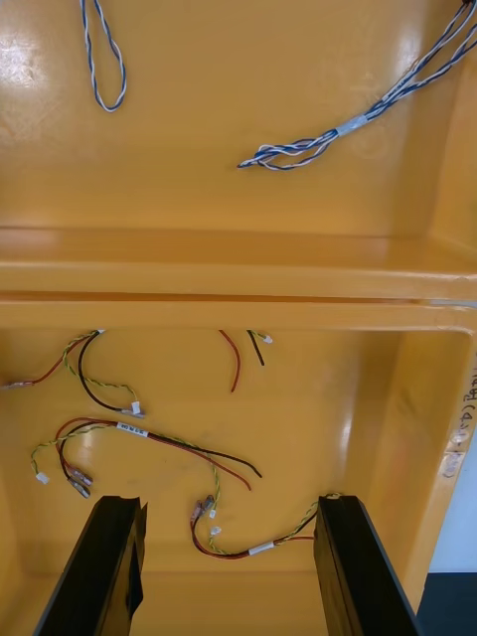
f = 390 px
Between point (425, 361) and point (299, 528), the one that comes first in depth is point (425, 361).
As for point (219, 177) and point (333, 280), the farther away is point (219, 177).
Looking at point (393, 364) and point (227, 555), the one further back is point (227, 555).
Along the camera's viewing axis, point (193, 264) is 186 mm out.
